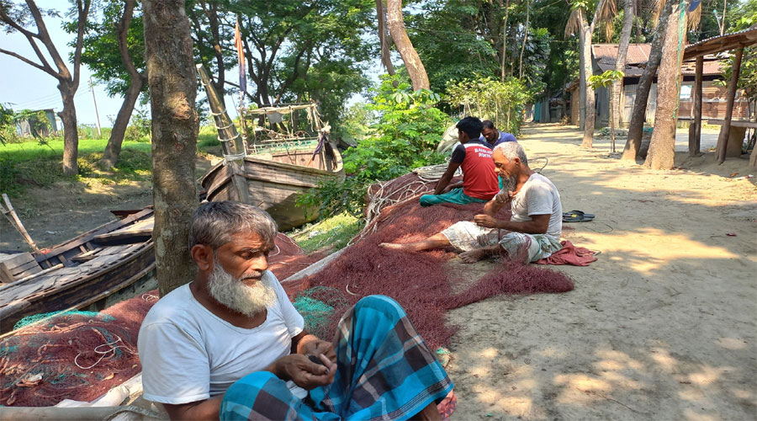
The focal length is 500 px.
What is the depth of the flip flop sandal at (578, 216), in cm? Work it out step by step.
Edges: (562, 216), (595, 216)
Actual size: about 39.7 cm
Size in the image = 595 - 562 = 33 px
Distance from the camera = focal length * actual size / size in the image = 500 * 39.7 / 33 = 601.5 cm
